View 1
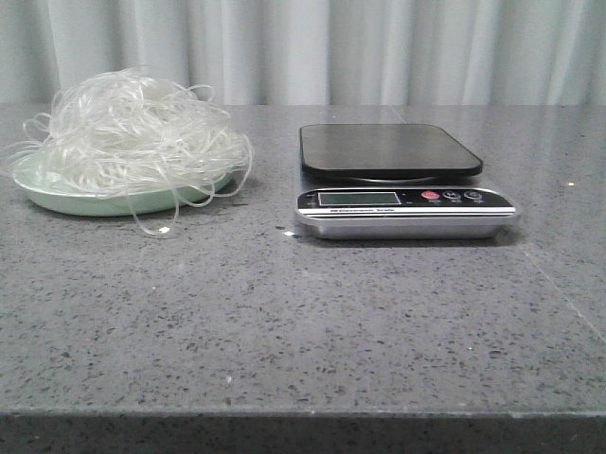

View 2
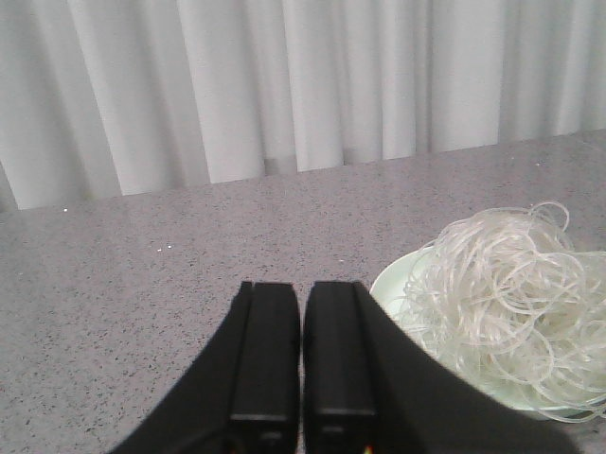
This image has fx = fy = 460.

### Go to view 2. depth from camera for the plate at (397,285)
40.1cm

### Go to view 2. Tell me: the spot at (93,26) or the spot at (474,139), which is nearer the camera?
the spot at (93,26)

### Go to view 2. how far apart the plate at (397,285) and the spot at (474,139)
38.7cm

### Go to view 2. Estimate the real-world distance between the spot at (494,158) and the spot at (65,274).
56.5cm

